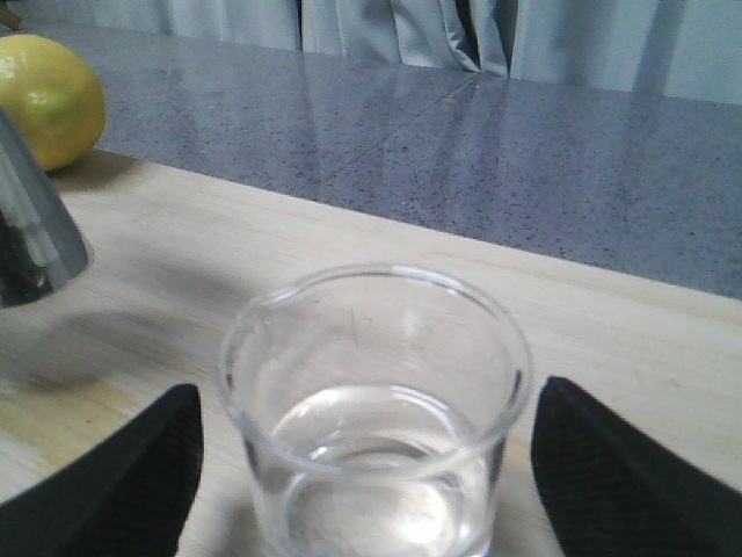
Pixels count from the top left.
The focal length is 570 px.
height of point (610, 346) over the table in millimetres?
0
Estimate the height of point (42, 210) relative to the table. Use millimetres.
49
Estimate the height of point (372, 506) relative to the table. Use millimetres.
16
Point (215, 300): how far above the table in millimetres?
0
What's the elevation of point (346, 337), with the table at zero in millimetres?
17
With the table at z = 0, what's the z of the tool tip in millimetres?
27
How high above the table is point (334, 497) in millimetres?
19
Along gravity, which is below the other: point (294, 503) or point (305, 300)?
point (294, 503)
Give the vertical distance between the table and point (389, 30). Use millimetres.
19
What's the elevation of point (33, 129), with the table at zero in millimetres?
36
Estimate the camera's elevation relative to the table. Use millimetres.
115
